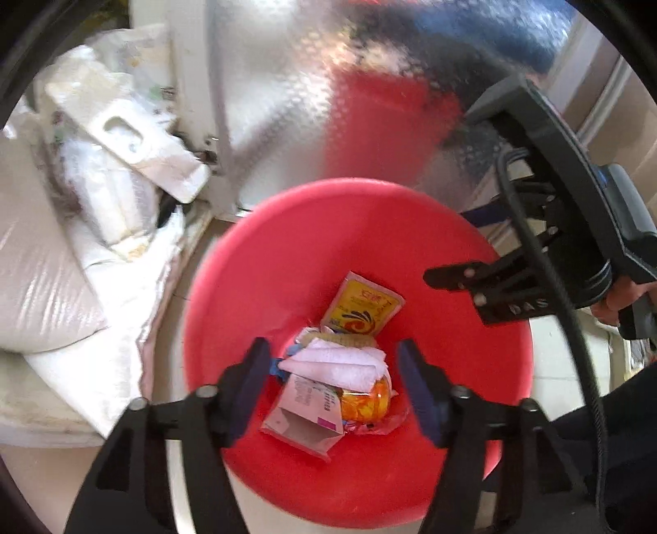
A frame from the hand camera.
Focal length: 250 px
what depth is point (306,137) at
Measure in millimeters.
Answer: 233 mm
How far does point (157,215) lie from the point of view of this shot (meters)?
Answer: 0.255 m
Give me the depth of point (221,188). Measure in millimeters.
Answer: 300 mm
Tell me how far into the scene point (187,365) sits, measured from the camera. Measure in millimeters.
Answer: 105 mm
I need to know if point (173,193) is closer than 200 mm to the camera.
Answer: No
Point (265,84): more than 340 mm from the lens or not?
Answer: No
